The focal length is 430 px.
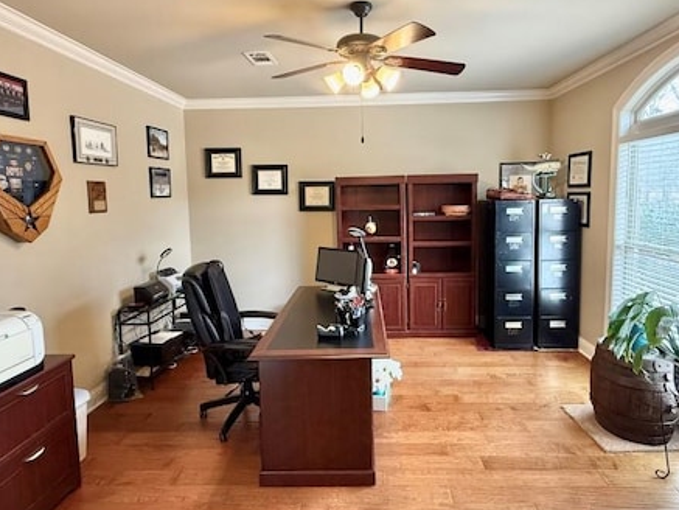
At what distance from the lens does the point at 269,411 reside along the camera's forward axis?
2.29 meters

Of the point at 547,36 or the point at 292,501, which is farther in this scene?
the point at 547,36

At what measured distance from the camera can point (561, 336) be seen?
4.13m

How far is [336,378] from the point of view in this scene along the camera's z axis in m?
2.24

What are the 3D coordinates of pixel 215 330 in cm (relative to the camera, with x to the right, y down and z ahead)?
(-77, 46, 276)

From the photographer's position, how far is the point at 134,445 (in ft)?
9.13

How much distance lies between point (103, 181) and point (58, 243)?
664 millimetres

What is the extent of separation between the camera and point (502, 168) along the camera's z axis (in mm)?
4531

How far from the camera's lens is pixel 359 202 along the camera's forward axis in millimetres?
4739

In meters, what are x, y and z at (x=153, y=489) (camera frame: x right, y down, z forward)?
(-0.96, 1.21, 2.37)

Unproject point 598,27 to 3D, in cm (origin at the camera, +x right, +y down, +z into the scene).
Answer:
(171, -150, 264)

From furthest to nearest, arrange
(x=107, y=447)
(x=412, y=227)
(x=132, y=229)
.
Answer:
1. (x=412, y=227)
2. (x=132, y=229)
3. (x=107, y=447)

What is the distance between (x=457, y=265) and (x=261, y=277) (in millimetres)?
2229

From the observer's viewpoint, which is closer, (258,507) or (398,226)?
(258,507)

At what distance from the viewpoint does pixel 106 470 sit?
2.54 m

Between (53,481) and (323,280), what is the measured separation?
194 centimetres

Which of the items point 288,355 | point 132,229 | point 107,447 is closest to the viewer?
point 288,355

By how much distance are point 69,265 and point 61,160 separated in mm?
705

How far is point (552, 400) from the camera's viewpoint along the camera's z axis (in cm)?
313

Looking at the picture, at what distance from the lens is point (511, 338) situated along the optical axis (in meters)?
4.16

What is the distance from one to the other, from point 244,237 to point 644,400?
3.91 meters

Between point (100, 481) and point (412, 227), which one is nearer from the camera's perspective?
point (100, 481)

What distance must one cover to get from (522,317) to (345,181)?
2.24 meters
